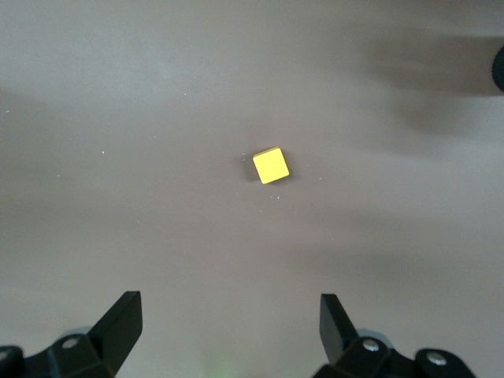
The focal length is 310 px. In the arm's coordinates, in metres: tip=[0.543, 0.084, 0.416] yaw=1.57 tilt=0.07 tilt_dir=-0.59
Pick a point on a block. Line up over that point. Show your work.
Block: at (270, 165)
Going straight down, the gripper lands at: (254, 183)
Error right in the image ≈ 0.029 m
Error up in the image ≈ 0.037 m
Image right, in the arm's axes = (cos(yaw), sin(yaw)) = (cos(1.57), sin(1.57)) = (0.001, 1.000)
Image up, in the arm's axes = (-sin(yaw), cos(yaw)) = (-1.000, 0.001)
Move = error right × image right + error up × image up = 0.029 × (0.001, 1.000) + 0.037 × (-1.000, 0.001) = (-0.037, 0.029) m
Target = tip + move = (0.543, 0.084) + (-0.037, 0.029) = (0.506, 0.113) m
Length of the move = √((-0.037)² + 0.029²) = 0.047 m
Already lined up (within 0.02 m)? 0.047 ≥ 0.02, so no
